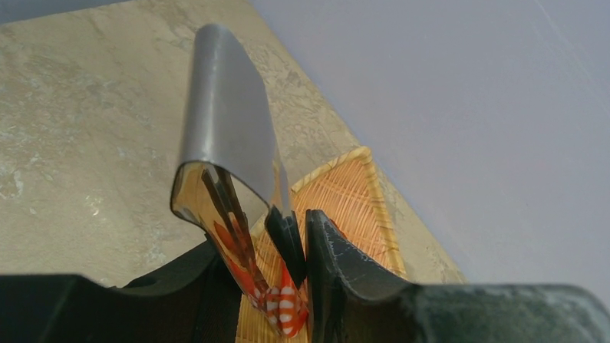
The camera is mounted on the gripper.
To be in line with the woven fan-shaped tray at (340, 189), the fingertips should slide 5.0 centimeters right.
Projected onto the approach axis, the distance from the fingertips to the woven fan-shaped tray comes to 12.1 centimeters.
